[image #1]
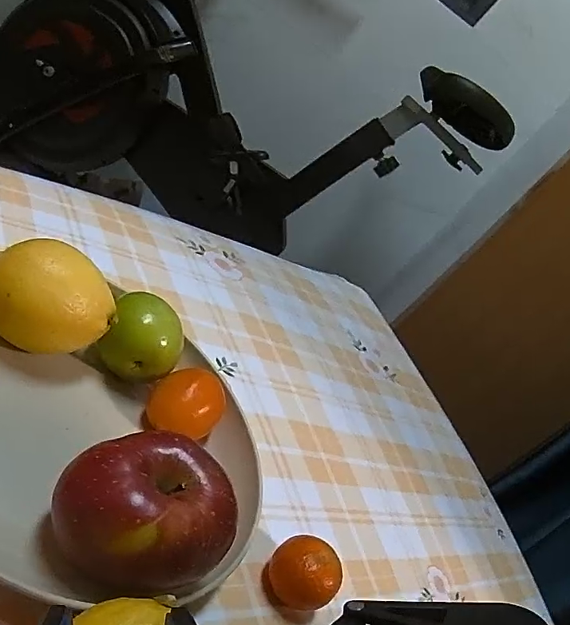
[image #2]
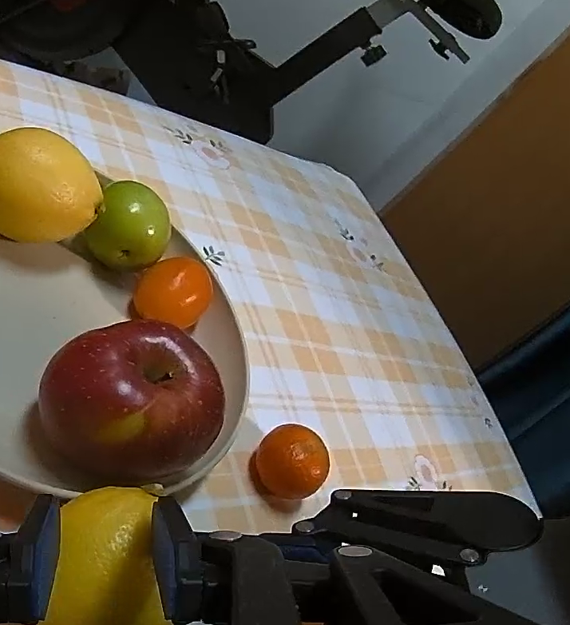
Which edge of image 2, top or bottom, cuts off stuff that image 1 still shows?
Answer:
Top.
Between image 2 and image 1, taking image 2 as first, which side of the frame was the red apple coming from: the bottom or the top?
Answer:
The top.
